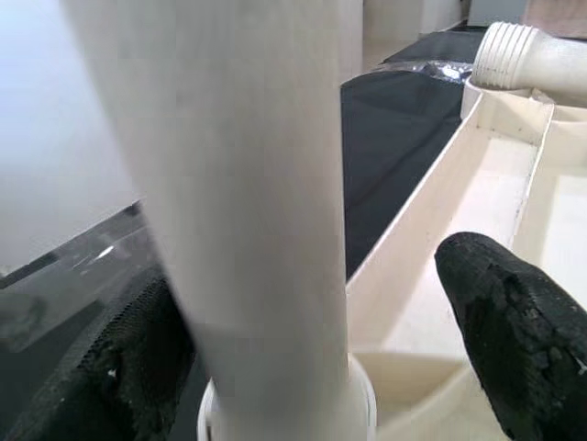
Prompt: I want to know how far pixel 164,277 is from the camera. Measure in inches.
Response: About 3 in.

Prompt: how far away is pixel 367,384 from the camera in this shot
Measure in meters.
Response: 0.10 m or so.

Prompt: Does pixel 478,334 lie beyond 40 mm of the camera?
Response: yes

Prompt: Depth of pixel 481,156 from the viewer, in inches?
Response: Its depth is about 12 in.

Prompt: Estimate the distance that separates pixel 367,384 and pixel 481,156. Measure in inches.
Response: approx 11 in

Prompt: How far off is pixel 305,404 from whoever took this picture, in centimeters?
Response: Close to 8 cm.

